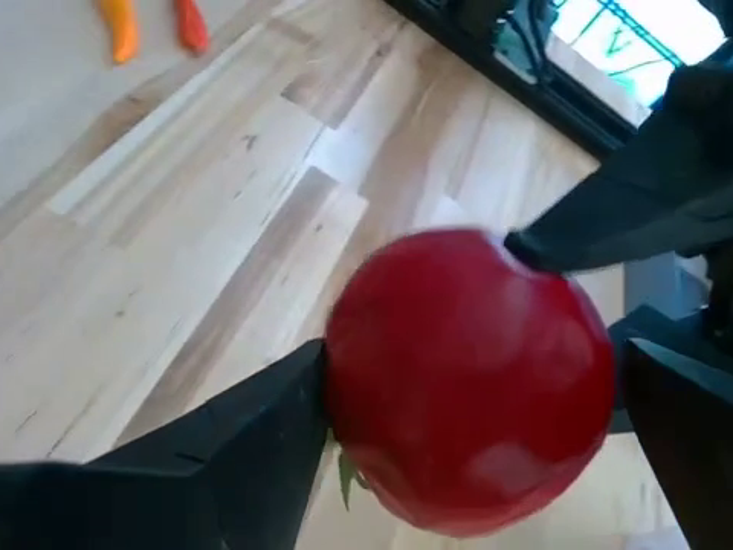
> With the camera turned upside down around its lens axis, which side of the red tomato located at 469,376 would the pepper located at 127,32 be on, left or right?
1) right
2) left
1) right
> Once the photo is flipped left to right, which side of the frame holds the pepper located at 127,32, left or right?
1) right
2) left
1) right
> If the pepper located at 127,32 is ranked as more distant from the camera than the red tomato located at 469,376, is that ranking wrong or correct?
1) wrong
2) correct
2) correct
